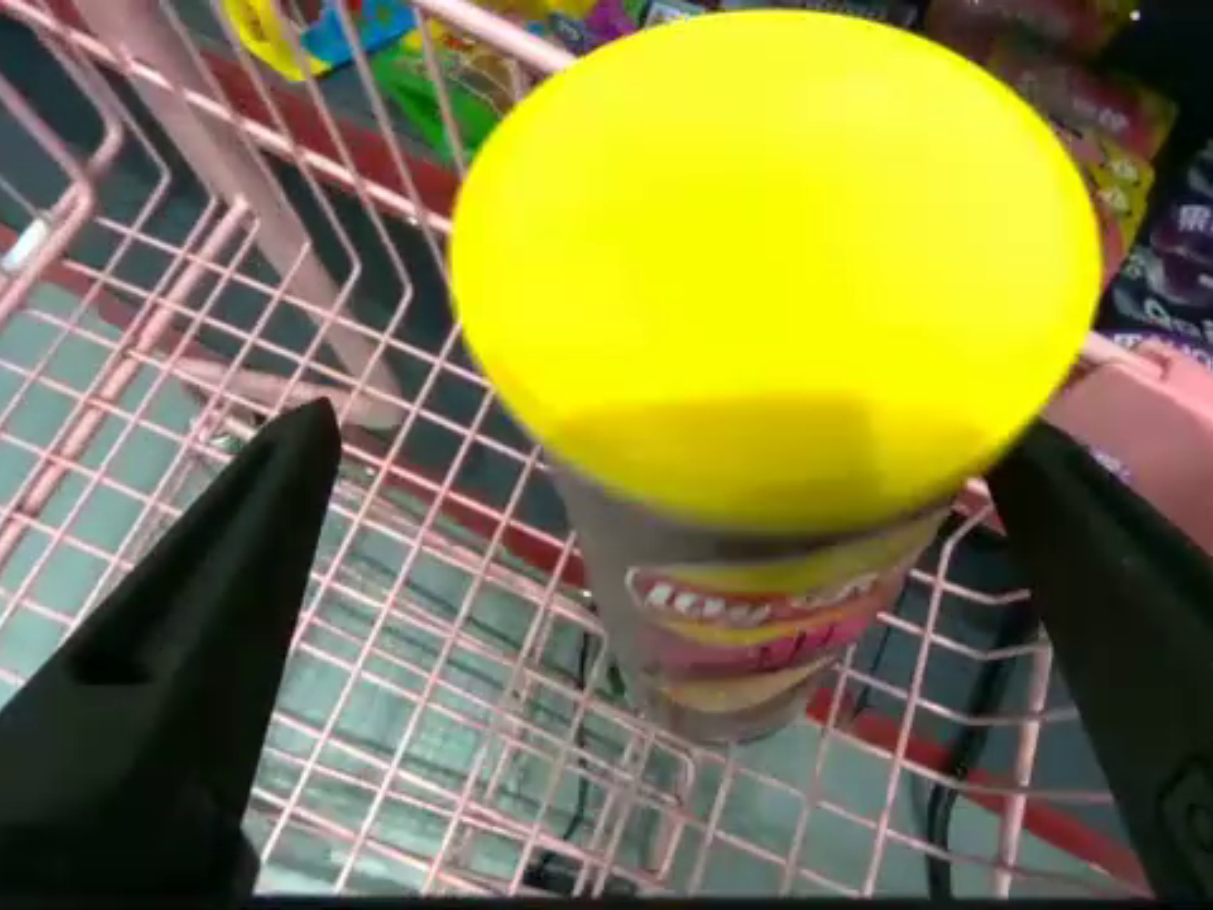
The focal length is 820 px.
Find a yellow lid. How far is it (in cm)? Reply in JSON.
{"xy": [777, 241], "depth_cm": 8.8}
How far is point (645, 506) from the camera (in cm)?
8.3
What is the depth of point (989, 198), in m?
0.088
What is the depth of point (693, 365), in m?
0.084
